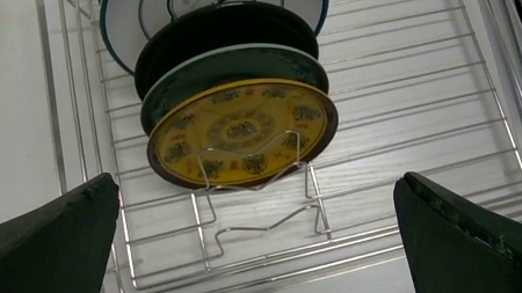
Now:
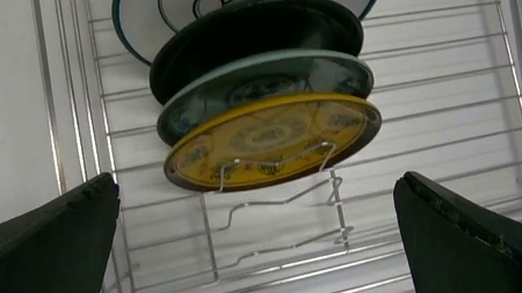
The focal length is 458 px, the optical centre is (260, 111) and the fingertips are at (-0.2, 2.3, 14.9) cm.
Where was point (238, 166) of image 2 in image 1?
[223, 165]
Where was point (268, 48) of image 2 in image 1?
[230, 44]
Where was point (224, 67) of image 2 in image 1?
[192, 59]
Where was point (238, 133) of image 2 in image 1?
[212, 128]
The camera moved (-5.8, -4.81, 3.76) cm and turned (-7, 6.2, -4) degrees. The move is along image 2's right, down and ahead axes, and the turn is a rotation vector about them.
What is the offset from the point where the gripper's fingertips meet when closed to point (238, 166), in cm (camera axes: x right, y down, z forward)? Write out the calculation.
Match in image 1: (223, 165)
Lens distortion: small
Without the rotation = (223, 165) rotated by (7, -6.2, 4) degrees = (171, 105)
Disparity in x = 171 − 238 = -67 px
Pixels from centre = 171 − 260 = -89 px
Depth = (focal length × move right − pixels from centre × move ahead) / disparity = (458 × (-5.8) − (-89) × 3.76) / (-67) = (-2656.4 − (-334.64)) / (-67) = -2321.76 / (-67) = 34.7 cm
Right of the camera = (x − centre x) × depth / focal length = (238 − 260) × 34.7 / 458 = -1.7 cm
Down from the camera = (y − centre y) × depth / focal length = (166 − 111) × 34.7 / 458 = 4.2 cm
From the fingertips = (right, down, depth) − fingertips = (-1.7, 4.2, 34.7) − (-0.2, 2.3, 14.9) = (-1.5, 1.9, 19.8) cm
Between the fingers? no
